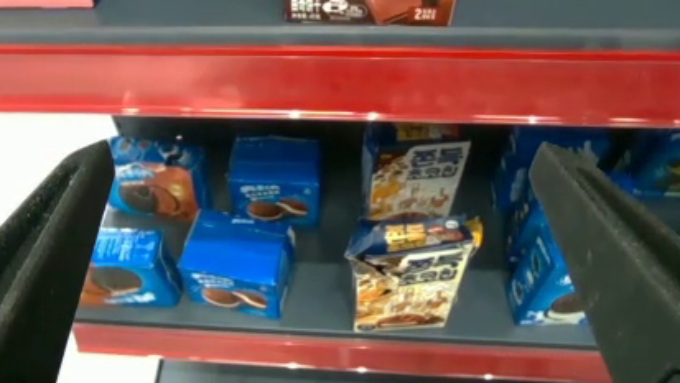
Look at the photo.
measured depth of the spot at pixel column 204, row 81 (meters): 0.25
the spot at pixel column 264, row 102 distance from lens (meters): 0.25
distance camera to the spot at pixel column 610, row 92 (meters): 0.25
real distance the spot at pixel column 69, row 262 to the spot at pixel column 264, row 102 (meters): 0.17
the spot at pixel column 376, row 173 depth from viewpoint (meters): 0.59
depth reading for the spot at pixel column 45, row 280 (meters): 0.09
the spot at pixel column 69, row 262 vs the spot at pixel column 232, row 260 closest: spot at pixel column 69, row 262
Euclidean distance the spot at pixel column 45, row 280 to the spot at pixel column 204, row 81 (meters): 0.18
